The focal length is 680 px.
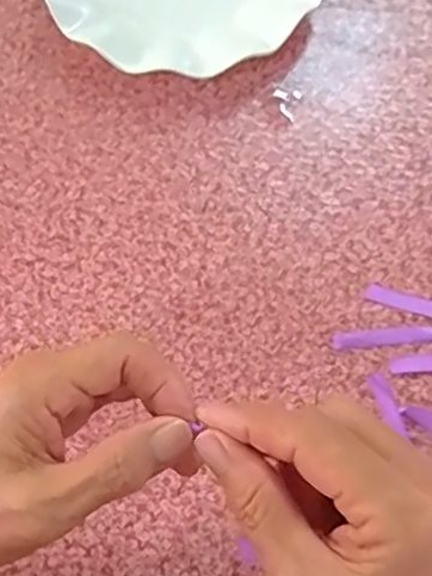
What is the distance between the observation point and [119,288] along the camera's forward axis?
400mm

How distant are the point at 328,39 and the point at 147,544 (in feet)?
1.110

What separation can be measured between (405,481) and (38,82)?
0.345 meters

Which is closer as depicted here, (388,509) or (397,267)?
(388,509)

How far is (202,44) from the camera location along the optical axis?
0.449m

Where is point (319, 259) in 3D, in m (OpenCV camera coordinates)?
(0.060, -0.016, 0.417)

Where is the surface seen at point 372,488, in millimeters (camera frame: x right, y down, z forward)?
(50, 65, 223)

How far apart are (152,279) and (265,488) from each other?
189 millimetres

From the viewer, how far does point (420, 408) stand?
0.388 m

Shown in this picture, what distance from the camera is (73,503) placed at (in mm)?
238

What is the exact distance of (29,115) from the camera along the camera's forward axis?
43.5 centimetres

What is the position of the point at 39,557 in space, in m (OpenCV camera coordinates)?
(-0.092, 0.142, 0.342)

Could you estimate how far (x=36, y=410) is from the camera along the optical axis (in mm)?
245

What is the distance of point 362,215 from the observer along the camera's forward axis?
429mm

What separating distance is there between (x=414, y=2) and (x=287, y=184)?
0.164m

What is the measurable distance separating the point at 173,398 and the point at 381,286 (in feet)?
0.631

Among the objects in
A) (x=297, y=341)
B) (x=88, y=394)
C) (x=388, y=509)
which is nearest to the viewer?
(x=388, y=509)

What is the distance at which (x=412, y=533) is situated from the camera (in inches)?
8.47

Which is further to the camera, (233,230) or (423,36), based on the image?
(423,36)

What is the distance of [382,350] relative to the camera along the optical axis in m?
0.399

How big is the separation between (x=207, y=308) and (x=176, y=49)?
16.9 centimetres

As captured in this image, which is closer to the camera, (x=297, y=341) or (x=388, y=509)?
(x=388, y=509)

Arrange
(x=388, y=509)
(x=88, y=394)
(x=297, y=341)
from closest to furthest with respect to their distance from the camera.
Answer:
(x=388, y=509), (x=88, y=394), (x=297, y=341)
